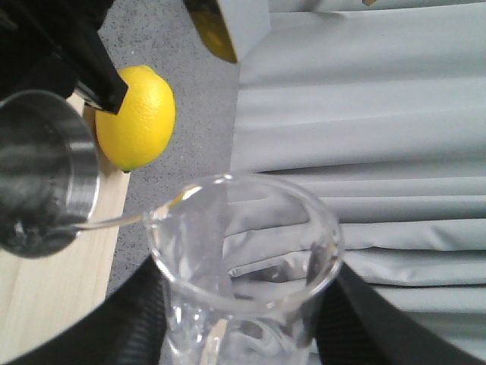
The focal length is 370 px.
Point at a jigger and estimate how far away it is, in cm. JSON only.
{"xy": [42, 171], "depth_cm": 12.2}
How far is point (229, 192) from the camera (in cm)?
11.4
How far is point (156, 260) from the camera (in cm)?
9.5
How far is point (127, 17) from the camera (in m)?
0.401
